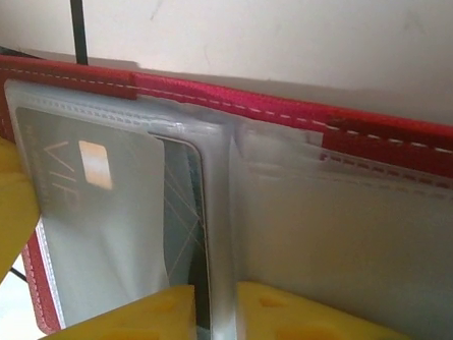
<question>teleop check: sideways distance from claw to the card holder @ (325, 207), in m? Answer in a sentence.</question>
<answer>The lateral offset of the card holder @ (325, 207) from the gripper fingertips is 0.018 m right.</answer>
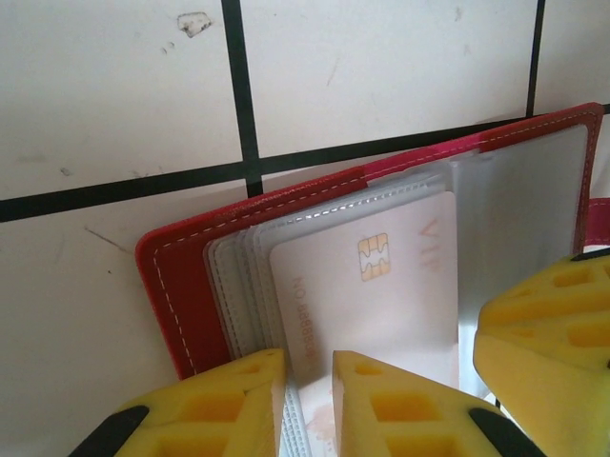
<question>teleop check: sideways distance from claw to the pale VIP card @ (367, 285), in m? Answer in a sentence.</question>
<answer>The lateral offset of the pale VIP card @ (367, 285) from the gripper fingertips is 0.015 m right.</answer>
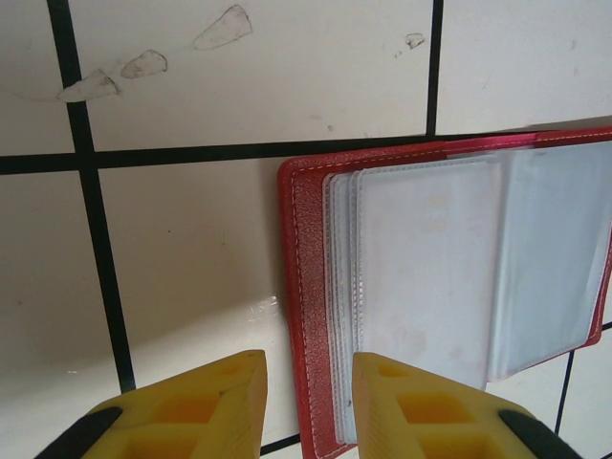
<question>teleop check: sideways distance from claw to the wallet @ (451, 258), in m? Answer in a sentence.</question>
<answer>The lateral offset of the wallet @ (451, 258) from the gripper fingertips is 0.049 m right.</answer>
